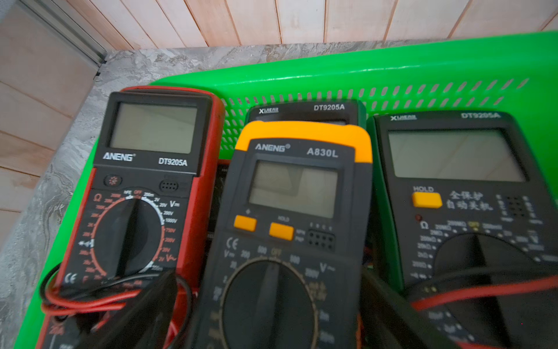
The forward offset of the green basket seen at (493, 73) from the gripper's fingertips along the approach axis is 6.7 centimeters.
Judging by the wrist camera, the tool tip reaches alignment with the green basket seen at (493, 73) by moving up.
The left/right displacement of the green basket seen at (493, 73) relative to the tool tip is 13.4 centimeters to the right.
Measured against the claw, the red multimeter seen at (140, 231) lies left.
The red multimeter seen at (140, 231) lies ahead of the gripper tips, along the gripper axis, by 3.2 centimeters.
